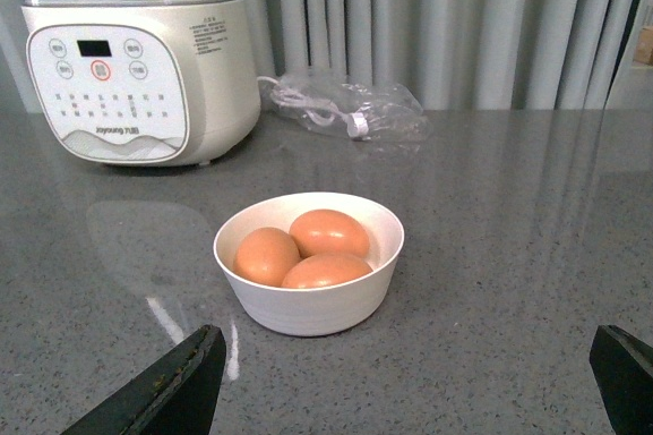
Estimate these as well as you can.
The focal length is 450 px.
how much further forward from the jaw tips to the bowl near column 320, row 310
Options: 5.2 centimeters | 8.0 centimeters | 12.1 centimeters
Answer:
12.1 centimeters
Where does the bowl sit laterally compared with the fingertips?
Options: 3.2 centimeters to the left | 3.2 centimeters to the right
Answer:
3.2 centimeters to the left
